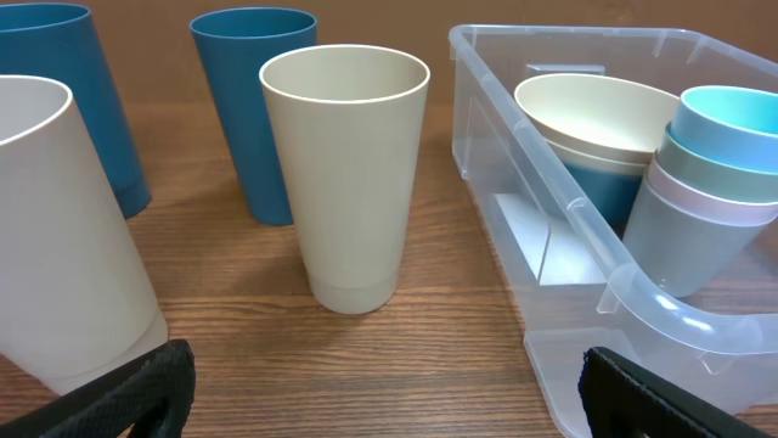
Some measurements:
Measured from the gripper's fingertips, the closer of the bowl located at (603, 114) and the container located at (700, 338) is the container.
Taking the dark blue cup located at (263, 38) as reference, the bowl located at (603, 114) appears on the right side in the photo.
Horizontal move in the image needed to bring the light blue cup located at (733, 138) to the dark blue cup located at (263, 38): left.
